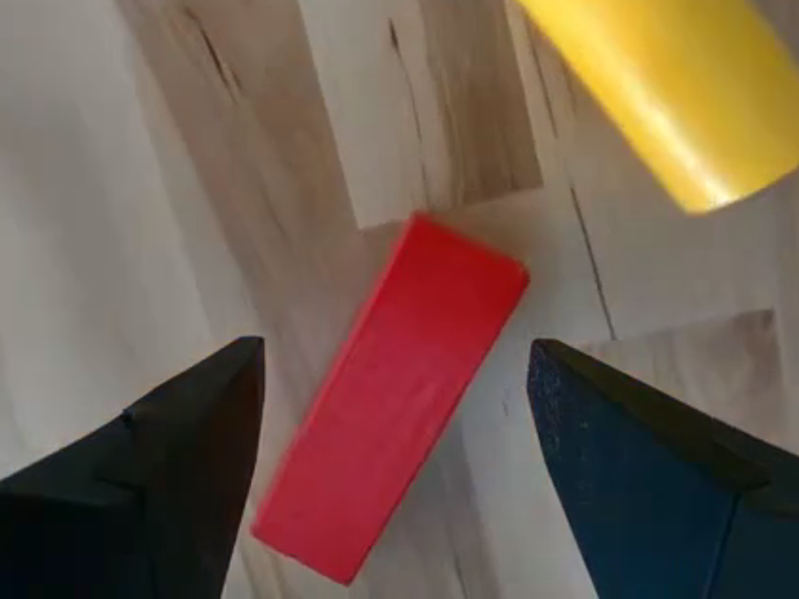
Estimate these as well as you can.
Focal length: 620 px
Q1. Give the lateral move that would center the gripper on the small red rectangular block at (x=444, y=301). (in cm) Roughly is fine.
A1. 1 centimetre to the right

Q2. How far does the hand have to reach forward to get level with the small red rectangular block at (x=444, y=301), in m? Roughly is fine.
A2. approximately 0.03 metres

